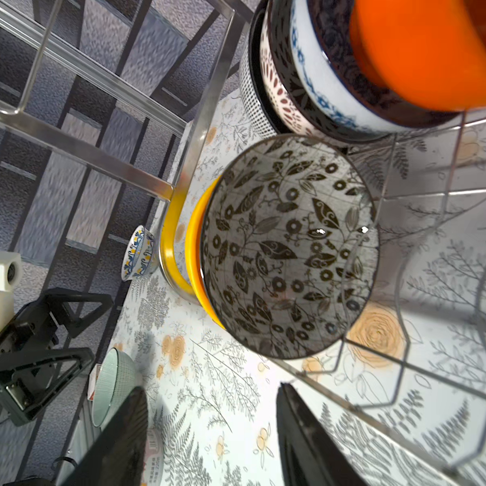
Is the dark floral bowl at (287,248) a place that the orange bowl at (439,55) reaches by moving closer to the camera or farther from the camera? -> Farther
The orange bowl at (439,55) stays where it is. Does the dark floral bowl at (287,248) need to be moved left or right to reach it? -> Right
